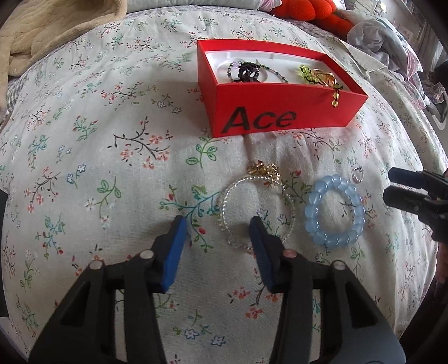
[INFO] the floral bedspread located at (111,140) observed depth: 13.0 cm
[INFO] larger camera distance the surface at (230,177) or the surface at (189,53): the surface at (189,53)
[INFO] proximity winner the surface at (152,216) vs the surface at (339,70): the surface at (152,216)
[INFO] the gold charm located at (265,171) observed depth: 14.4 cm
